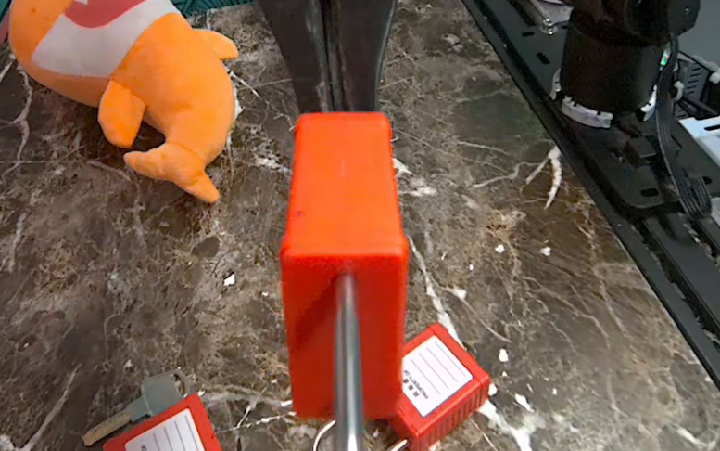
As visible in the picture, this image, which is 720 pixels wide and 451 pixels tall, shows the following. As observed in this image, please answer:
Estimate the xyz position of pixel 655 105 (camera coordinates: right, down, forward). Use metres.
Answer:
(0.198, -0.077, 0.417)

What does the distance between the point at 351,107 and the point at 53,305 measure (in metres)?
0.290

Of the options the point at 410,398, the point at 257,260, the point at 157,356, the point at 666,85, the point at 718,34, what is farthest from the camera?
the point at 718,34

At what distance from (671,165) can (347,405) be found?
357 millimetres

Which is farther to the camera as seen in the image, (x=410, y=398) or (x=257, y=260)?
(x=257, y=260)

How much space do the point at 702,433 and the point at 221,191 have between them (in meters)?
0.298

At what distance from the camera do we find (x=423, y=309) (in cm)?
35.0

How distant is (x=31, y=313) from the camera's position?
361 millimetres

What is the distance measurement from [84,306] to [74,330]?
0.051 feet

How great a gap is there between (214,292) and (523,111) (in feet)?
0.822

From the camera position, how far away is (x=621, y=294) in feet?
1.146

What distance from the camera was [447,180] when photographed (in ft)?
1.356

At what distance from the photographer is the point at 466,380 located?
299 millimetres

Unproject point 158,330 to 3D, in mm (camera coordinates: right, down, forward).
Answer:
(-111, 52, 349)

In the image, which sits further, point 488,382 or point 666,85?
point 666,85

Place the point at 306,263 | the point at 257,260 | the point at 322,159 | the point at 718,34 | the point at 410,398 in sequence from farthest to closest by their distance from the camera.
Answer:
the point at 718,34 → the point at 257,260 → the point at 410,398 → the point at 322,159 → the point at 306,263

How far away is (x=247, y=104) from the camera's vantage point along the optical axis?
0.481 m

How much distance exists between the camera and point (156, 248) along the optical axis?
0.388 meters

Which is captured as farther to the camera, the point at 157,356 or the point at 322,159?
the point at 157,356

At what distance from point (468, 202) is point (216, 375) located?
0.592 feet

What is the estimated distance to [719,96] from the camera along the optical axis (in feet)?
1.489

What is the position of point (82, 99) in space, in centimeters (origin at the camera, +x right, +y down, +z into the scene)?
(-20.5, -8.8, 45.0)

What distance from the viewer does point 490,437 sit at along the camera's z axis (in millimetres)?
303
